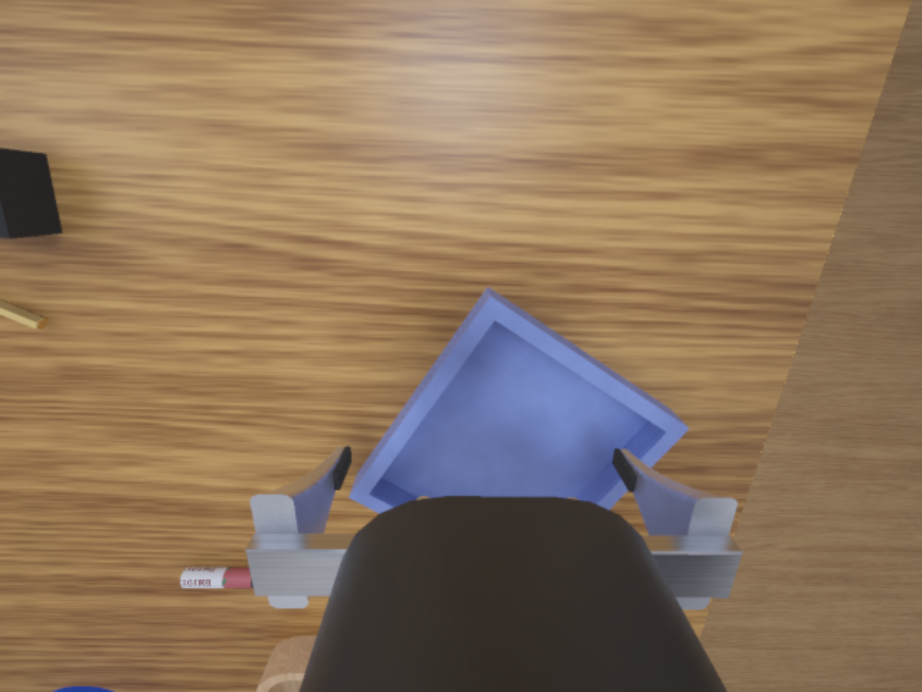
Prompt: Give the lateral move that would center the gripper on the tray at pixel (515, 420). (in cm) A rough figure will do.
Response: Right by 2 cm.

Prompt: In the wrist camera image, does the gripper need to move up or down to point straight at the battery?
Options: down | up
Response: down

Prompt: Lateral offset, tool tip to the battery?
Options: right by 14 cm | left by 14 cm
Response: left by 14 cm

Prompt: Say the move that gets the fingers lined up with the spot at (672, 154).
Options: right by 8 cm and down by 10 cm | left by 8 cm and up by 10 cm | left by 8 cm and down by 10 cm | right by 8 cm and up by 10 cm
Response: right by 8 cm and up by 10 cm

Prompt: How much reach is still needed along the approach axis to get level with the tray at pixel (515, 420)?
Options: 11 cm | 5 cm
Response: 5 cm

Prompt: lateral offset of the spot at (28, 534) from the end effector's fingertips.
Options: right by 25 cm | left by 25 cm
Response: left by 25 cm

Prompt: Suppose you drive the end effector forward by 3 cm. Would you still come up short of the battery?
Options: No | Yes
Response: Yes

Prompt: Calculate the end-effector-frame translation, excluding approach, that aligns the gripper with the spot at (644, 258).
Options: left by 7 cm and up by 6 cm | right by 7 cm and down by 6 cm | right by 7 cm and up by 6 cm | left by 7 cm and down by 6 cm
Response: right by 7 cm and up by 6 cm

